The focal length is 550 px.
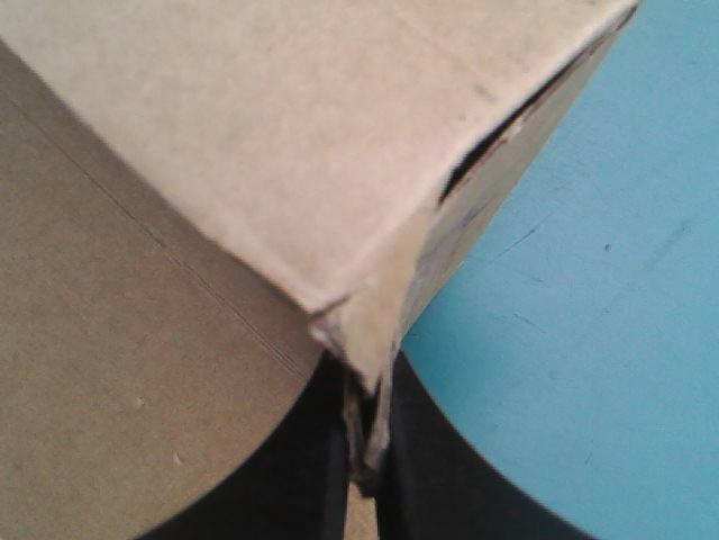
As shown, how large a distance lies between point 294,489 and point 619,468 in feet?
0.812

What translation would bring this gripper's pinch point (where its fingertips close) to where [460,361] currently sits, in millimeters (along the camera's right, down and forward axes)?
(49, 27, 155)

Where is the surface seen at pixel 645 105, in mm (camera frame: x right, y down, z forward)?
(151, -73, 295)

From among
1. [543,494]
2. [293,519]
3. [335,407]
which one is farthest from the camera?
[543,494]

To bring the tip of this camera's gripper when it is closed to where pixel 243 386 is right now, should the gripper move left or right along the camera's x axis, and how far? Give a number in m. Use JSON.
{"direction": "left", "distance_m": 0.057}

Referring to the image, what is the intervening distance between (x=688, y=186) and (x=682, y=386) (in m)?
0.100

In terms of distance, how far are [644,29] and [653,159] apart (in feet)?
0.237

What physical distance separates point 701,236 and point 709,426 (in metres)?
0.091

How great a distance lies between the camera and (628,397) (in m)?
0.269

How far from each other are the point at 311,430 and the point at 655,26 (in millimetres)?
309

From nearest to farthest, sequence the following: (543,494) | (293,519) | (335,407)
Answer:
(293,519) < (335,407) < (543,494)

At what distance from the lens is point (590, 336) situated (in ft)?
0.898

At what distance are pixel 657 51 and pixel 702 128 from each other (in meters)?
0.048

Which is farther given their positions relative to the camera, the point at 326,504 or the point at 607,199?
the point at 607,199

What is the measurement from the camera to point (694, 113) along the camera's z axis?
294mm

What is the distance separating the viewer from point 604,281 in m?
0.277

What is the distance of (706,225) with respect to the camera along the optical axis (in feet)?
0.921

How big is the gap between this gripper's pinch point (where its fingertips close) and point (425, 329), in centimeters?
16.1

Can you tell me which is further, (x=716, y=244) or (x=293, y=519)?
(x=716, y=244)

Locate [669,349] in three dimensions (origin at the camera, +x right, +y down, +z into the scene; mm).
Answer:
(150, 51, 270)

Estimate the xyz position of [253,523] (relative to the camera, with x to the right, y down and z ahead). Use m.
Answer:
(-0.011, 0.031, 0.061)

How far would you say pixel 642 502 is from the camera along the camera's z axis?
263 millimetres

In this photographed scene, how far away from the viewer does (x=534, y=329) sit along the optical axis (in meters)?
0.276

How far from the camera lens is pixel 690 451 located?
0.264 m

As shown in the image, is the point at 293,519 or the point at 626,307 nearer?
the point at 293,519

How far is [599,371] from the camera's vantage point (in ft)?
0.890

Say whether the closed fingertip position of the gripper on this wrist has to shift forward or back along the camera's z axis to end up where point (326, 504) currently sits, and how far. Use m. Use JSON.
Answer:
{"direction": "back", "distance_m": 0.056}
